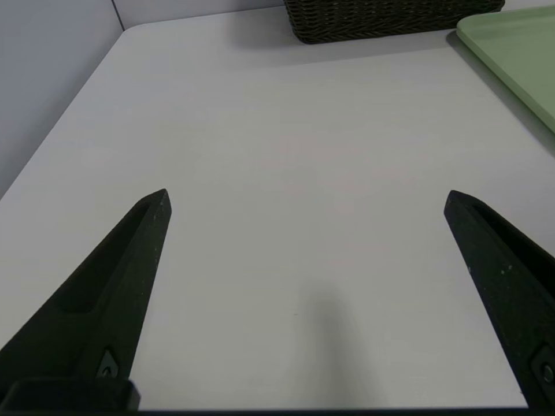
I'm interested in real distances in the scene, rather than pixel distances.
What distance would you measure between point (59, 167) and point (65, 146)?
34mm

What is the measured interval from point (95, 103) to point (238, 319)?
12.40 inches

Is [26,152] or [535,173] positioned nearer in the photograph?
[535,173]

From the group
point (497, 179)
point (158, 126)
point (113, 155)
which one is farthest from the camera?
point (158, 126)

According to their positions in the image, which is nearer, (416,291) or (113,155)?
(416,291)

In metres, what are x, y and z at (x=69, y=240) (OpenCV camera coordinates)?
(-0.142, 0.022, 0.253)

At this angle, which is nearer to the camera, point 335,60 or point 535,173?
point 535,173

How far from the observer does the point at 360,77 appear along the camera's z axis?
0.369m

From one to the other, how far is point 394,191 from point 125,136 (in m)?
0.242

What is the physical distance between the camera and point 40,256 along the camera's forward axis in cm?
24.5

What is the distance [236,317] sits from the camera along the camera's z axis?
0.645 ft

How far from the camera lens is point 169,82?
41.1 centimetres

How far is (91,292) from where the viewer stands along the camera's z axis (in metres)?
0.078

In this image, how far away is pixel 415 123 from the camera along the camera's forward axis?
30.2 cm

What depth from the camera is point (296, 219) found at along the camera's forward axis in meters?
0.242

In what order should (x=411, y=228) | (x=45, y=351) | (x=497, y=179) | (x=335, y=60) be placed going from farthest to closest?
(x=335, y=60) → (x=497, y=179) → (x=411, y=228) → (x=45, y=351)

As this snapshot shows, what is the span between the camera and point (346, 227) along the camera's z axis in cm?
23.1

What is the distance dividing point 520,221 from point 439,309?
3.26 inches

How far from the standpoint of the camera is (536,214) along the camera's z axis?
22.2 cm

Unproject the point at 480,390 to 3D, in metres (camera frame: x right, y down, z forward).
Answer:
(0.087, 0.078, 0.157)

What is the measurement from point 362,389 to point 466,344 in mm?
54

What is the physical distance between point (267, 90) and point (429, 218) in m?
0.214

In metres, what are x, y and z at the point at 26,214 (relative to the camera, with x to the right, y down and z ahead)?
(-0.189, 0.005, 0.279)
